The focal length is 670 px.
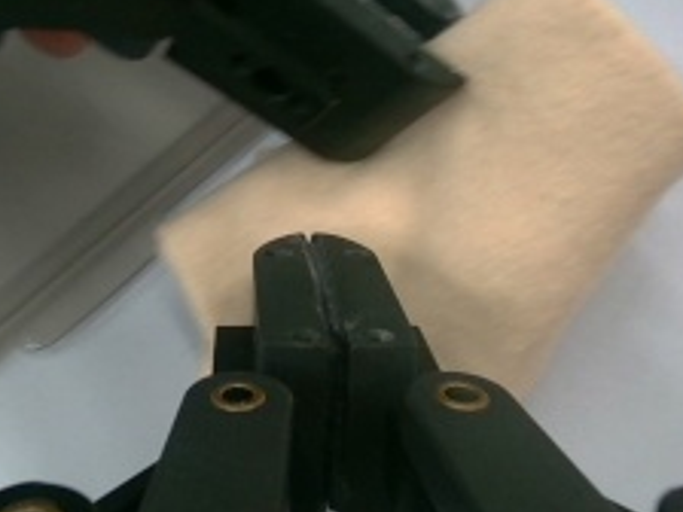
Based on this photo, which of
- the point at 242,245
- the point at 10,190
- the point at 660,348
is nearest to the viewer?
the point at 242,245

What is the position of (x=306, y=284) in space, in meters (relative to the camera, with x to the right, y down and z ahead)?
(-0.005, 0.004, 0.082)

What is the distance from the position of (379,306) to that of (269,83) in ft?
0.124

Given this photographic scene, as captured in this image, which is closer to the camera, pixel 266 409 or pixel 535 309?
pixel 266 409

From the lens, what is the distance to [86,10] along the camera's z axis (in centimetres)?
7.4

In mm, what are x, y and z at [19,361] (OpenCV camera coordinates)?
(-74, 24, 144)

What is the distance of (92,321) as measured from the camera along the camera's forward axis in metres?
0.144

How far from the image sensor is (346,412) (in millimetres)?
70

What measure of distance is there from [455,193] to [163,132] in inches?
3.36

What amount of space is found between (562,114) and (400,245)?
0.029 metres

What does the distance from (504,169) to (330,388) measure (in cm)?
4.8

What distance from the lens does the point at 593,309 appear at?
128mm

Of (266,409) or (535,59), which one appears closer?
(266,409)

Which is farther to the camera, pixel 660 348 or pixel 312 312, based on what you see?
pixel 660 348

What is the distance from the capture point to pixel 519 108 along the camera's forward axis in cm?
9.9

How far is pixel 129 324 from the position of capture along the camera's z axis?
0.142 metres

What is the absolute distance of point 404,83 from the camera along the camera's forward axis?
0.094 meters

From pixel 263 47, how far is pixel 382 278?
0.035m

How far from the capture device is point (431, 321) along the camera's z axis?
0.097 m

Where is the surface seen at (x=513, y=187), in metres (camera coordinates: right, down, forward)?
(0.025, -0.010, 0.101)

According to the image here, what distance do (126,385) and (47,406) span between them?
0.019 meters

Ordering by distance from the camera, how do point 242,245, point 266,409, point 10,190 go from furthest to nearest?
point 10,190 → point 242,245 → point 266,409

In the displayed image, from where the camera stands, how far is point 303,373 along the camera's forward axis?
0.069 metres
